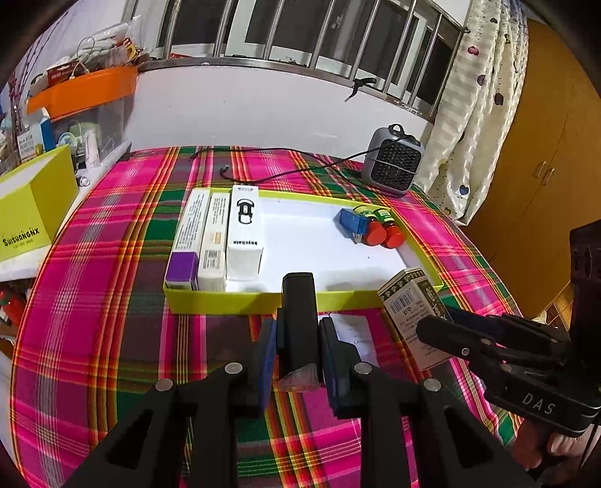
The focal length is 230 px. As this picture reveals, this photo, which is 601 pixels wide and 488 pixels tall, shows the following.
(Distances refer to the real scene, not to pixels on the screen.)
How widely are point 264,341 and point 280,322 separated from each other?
0.78 inches

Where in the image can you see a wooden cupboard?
[544,169]

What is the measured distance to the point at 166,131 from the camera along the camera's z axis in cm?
49.9

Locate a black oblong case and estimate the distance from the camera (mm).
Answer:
[298, 311], 122 mm

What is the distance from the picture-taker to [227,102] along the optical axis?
0.506 meters

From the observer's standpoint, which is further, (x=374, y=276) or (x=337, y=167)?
(x=337, y=167)

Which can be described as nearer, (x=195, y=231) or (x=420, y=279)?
(x=420, y=279)

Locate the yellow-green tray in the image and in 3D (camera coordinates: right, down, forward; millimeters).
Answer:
(225, 302), at (-56, 30, 170)

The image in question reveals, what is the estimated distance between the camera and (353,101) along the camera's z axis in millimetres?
599

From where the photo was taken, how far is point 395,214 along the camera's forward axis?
12.33 inches

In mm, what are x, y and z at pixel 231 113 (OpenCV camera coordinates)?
(-188, -424, 534)

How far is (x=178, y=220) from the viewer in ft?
0.825

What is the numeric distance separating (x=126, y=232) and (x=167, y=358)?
0.554 ft

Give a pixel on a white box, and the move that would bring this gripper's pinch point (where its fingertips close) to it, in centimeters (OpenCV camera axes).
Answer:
(213,240), offset (-7.3, -5.5, 6.2)

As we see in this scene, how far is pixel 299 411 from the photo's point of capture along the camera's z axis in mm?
143

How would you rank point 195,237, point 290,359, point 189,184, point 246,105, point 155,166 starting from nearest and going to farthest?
1. point 290,359
2. point 195,237
3. point 189,184
4. point 155,166
5. point 246,105

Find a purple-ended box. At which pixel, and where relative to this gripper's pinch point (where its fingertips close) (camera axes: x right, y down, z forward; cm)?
[186,244], offset (-9.4, -5.1, 4.7)

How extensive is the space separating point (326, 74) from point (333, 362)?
748mm

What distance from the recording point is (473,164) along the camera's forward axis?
0.663m

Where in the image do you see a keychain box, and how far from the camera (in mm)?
(244, 233), 191 mm

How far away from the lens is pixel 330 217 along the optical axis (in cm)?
31.2

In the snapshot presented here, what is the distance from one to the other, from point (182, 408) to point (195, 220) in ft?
0.575

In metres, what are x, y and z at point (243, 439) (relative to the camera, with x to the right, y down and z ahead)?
(-0.037, 0.120, 0.120)
